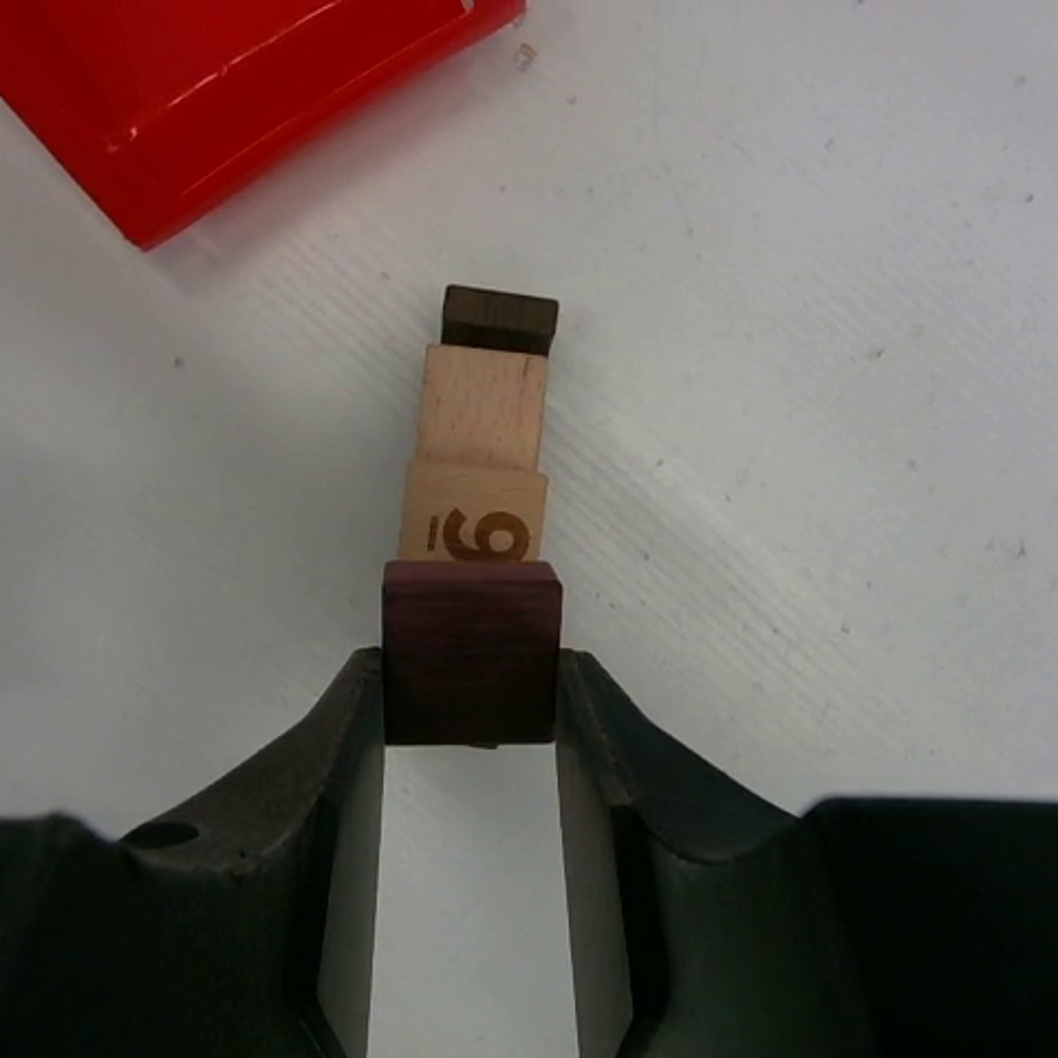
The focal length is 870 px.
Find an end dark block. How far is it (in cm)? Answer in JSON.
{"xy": [499, 322], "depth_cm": 21.9}
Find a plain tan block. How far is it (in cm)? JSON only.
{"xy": [486, 408], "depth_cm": 20.8}
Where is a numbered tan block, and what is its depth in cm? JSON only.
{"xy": [474, 530], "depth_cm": 18.4}
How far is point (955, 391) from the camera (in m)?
0.242
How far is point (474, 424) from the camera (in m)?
0.208
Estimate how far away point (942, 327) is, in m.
0.239
